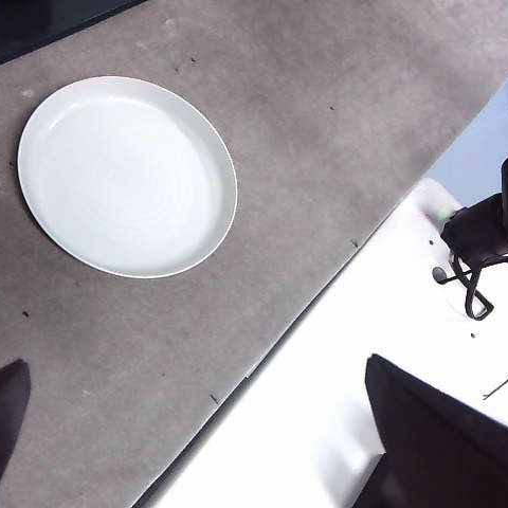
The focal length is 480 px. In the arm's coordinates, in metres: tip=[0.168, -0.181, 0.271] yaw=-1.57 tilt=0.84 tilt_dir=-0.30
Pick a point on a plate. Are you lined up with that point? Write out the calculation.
Plate: at (126, 174)
Spot straight below the gripper: (90, 440)
Error right in the image: about 0.010 m
Error up in the image: about 0.214 m
Image right, in the arm's axes = (cos(yaw), sin(yaw)) = (cos(-1.57), sin(-1.57)) = (0.001, -1.000)
Image up, in the arm's axes = (-sin(yaw), cos(yaw)) = (1.000, 0.001)
Move = error right * image right + error up * image up = 0.010 * (0.001, -1.000) + 0.214 * (1.000, 0.001) = (0.214, -0.010) m
Target = tip + move = (0.168, -0.181) + (0.214, -0.010) = (0.382, -0.191) m
Distance to move = sqrt(0.214^2 + (-0.010)^2) = 0.214 m
Lined up (within 0.02 m)? 0.214 >= 0.02, so no
